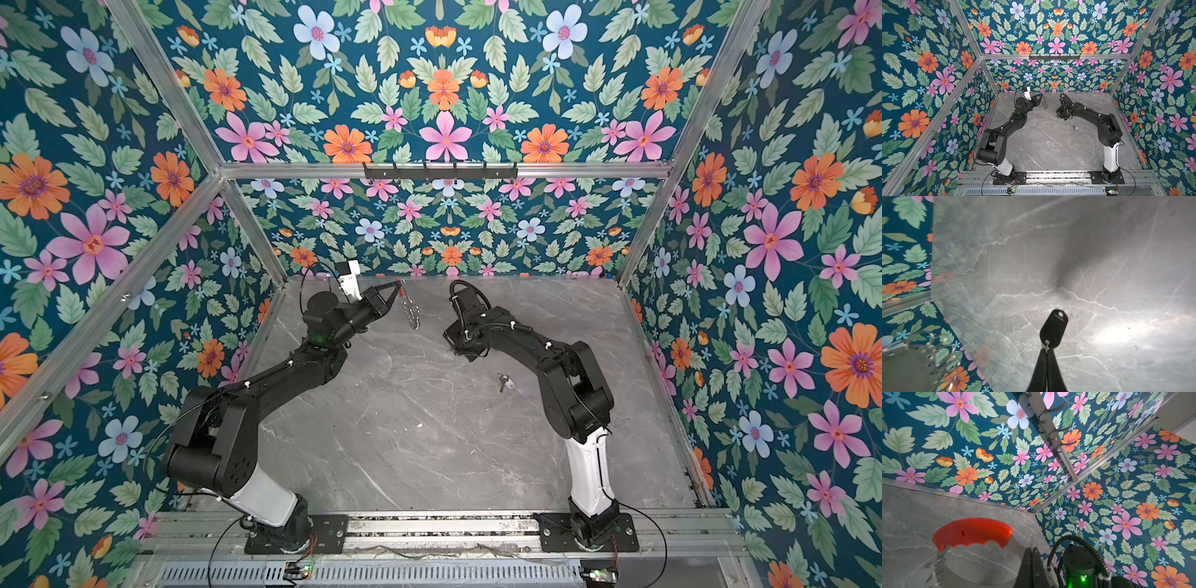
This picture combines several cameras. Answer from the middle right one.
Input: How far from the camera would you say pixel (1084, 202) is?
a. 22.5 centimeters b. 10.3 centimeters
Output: b
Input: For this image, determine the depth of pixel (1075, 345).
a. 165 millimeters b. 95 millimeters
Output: a
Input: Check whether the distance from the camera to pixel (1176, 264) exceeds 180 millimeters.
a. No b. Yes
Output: a
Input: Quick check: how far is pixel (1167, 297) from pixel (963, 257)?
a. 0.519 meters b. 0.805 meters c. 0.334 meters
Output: c
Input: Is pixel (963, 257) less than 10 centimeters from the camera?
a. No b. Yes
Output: a
